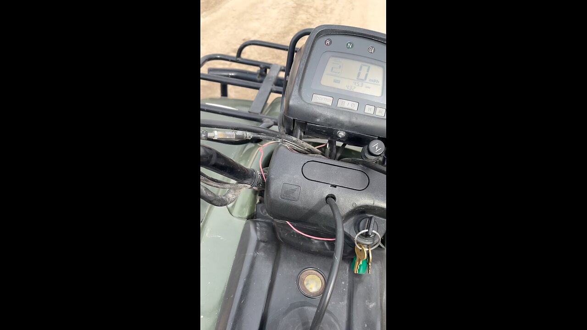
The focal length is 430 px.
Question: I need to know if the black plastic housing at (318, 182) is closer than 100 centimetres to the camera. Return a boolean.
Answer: True

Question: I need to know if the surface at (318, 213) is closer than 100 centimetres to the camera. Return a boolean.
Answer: True

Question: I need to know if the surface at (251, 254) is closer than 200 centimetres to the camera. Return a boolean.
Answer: True

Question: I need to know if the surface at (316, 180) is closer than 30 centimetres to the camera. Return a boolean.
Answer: False

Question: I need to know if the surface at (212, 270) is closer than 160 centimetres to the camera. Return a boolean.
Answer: True

